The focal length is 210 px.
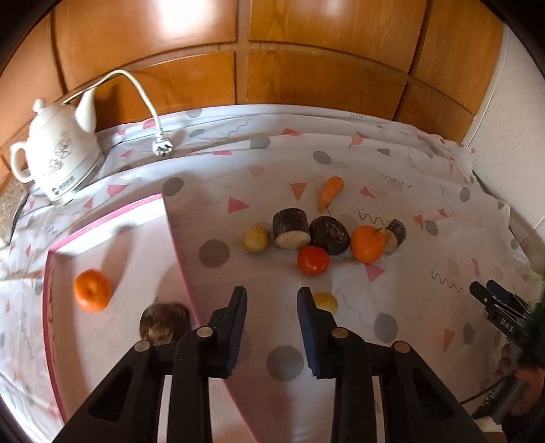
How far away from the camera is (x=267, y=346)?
15.5cm

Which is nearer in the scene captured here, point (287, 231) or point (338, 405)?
point (338, 405)

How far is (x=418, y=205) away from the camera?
27.6 cm

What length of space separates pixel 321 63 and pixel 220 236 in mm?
376

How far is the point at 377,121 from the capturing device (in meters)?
0.39

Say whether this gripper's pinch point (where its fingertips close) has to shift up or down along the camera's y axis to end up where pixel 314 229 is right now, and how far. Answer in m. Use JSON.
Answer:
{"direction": "up", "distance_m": 0.042}

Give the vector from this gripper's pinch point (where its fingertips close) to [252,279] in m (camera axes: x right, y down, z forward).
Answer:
(-0.016, 0.004, 0.057)

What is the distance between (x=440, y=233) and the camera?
246 millimetres

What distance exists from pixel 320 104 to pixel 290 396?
0.48m

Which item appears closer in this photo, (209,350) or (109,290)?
(209,350)

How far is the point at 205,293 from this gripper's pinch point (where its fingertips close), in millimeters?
75

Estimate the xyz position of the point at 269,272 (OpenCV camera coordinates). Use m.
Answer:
(-0.001, 0.033, 0.194)

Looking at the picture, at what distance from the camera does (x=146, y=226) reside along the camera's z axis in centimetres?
20.7

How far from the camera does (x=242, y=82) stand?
1.030 ft

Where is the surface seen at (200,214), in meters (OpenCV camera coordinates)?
(-0.078, -0.026, 0.224)

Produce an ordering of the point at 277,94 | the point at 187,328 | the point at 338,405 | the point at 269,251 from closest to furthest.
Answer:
1. the point at 338,405
2. the point at 187,328
3. the point at 269,251
4. the point at 277,94

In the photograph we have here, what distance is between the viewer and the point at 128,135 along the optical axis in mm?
305

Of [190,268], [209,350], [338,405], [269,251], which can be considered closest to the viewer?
[338,405]

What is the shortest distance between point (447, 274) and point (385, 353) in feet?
0.80

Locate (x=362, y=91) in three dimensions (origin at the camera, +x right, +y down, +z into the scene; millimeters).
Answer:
(202, -320, 345)

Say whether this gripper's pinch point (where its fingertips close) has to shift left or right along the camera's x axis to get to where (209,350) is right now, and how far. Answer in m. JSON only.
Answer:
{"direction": "left", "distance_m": 0.023}

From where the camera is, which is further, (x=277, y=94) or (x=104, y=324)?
(x=277, y=94)

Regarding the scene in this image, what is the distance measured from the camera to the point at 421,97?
0.34 m

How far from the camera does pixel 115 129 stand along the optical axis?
29.8 cm

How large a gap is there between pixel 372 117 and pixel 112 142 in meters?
0.57

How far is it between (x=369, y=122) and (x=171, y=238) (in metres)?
0.47

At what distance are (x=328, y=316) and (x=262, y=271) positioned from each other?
0.11 meters
